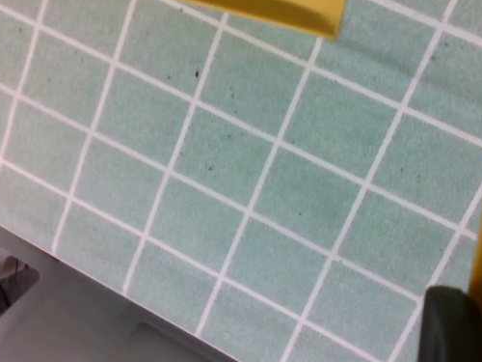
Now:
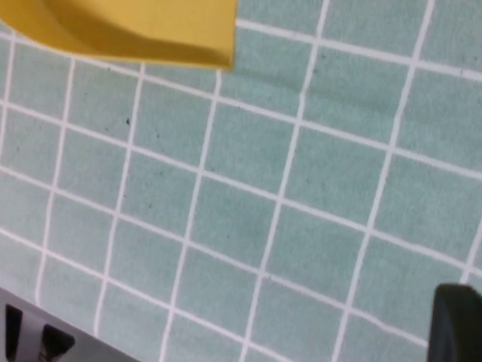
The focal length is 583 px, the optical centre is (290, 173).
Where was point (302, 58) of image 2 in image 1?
[421, 41]
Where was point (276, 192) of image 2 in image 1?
[363, 176]
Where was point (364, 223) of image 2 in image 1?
[457, 222]
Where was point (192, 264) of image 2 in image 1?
[252, 235]
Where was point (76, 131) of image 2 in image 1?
[129, 73]
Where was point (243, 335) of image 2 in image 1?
[300, 313]
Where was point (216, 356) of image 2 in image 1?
[266, 330]
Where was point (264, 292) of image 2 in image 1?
[332, 274]
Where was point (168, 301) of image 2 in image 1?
[218, 269]
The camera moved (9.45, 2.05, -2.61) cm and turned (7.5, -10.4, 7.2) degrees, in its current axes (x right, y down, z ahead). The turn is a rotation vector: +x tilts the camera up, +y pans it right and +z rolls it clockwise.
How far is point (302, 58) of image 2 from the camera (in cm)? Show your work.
Same point in image 1: (421, 41)
Lens distortion: small
With the camera's turn undone = (421, 41) rotated by (-7.5, 10.4, -7.2) degrees = (520, 92)
Parallax in x = 520 - 302 = 218 px
Pixels from centre = 520 - 290 = 230 px
Depth = (focal length · move right - pixels from centre · move ahead) / parallax = (583 · 9.45 - 230 · (-2.61)) / 218 = (5509.35 - (-600.3)) / 218 = 6109.65 / 218 = 28.0 cm
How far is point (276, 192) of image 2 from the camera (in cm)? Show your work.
Same point in image 1: (363, 176)
Lens distortion: small
With the camera's turn undone = (363, 176) rotated by (-7.5, 10.4, -7.2) degrees = (480, 238)
Parallax in x = 480 - 276 = 204 px
Pixels from centre = 480 - 290 = 190 px
Depth = (focal length · move right - pixels from centre · move ahead) / parallax = (583 · 9.45 - 190 · (-2.61)) / 204 = (5509.35 - (-495.9)) / 204 = 6005.25 / 204 = 29.4 cm
